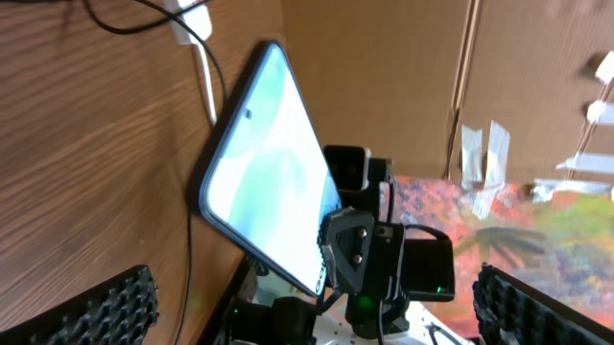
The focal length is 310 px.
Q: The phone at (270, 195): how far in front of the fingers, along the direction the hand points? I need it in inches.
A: 1.7
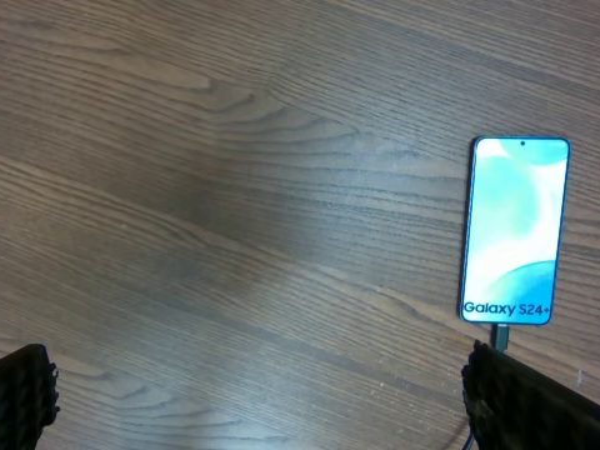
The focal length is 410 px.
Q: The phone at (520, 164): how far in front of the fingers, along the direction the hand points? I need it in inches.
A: 9.7
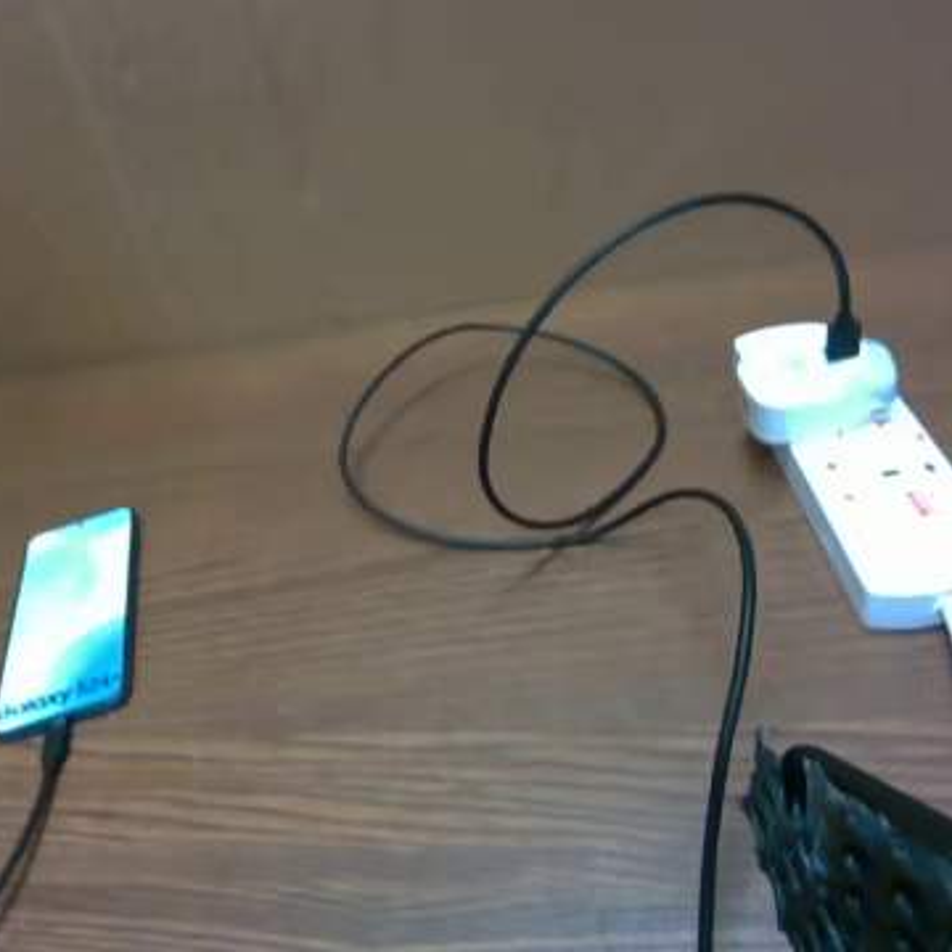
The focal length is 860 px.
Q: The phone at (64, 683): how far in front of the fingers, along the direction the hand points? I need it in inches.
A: 11.5
